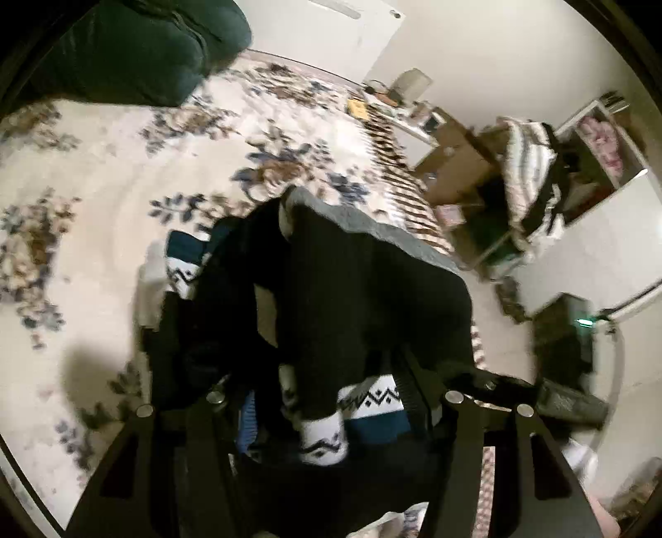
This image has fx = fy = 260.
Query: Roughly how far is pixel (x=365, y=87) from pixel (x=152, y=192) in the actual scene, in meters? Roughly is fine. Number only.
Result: 1.25
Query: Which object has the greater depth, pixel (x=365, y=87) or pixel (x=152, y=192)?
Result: pixel (x=365, y=87)
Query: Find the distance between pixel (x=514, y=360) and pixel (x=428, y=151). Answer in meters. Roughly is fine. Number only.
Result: 1.69
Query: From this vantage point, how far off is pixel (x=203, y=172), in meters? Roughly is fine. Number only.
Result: 0.37
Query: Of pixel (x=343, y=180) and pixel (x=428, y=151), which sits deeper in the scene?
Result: pixel (x=428, y=151)
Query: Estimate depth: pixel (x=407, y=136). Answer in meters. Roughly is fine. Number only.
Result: 1.13
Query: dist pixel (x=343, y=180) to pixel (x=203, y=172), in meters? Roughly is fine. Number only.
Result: 0.30
